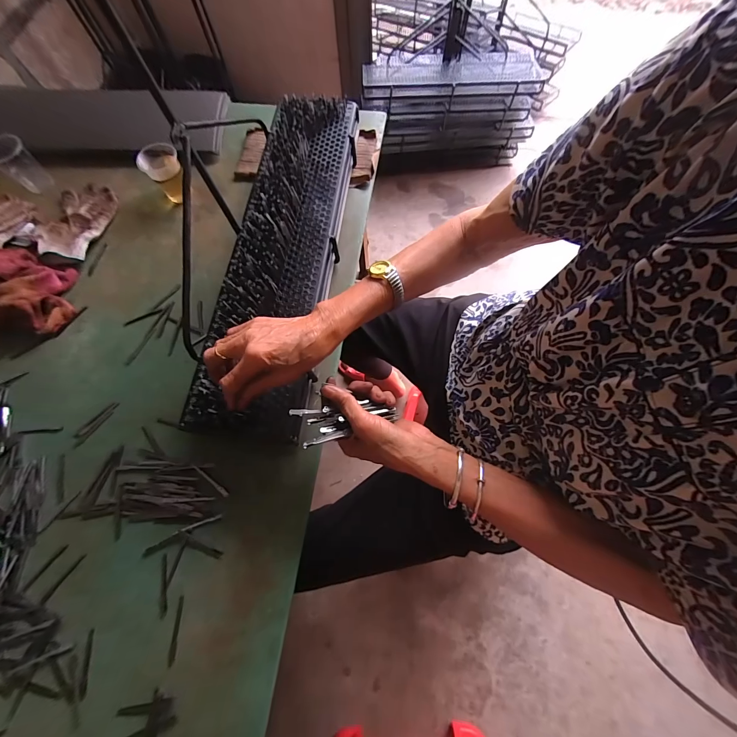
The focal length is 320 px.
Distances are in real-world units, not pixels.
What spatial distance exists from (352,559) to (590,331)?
0.44 m

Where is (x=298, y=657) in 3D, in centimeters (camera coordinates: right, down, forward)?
(-18.0, 74.4, 82.4)

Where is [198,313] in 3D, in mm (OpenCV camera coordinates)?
(-283, -91, 532)

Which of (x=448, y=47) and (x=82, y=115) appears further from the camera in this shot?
(x=448, y=47)

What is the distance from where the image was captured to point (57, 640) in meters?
0.38

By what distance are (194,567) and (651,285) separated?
53.2 centimetres

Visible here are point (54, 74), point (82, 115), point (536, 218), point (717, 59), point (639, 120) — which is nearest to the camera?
point (717, 59)

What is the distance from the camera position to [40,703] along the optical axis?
1.181ft

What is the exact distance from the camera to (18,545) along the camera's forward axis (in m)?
0.41

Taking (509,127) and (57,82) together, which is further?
(509,127)

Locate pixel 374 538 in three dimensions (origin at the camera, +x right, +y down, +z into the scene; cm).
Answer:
(0.9, 25.7, 48.2)

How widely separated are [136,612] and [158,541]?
3.05 inches

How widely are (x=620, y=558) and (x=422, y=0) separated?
2.23 metres

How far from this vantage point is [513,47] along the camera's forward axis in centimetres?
141.1

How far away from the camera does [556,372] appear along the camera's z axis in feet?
0.96

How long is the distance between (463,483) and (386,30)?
2.24 metres

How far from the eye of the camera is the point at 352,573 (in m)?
0.49

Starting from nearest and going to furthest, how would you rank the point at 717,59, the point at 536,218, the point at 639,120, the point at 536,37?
the point at 717,59, the point at 639,120, the point at 536,218, the point at 536,37

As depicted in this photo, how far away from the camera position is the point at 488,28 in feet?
4.38

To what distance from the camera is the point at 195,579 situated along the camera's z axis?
1.300 ft

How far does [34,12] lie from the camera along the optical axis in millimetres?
954

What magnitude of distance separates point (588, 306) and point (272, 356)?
27.2cm

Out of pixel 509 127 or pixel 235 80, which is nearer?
pixel 509 127
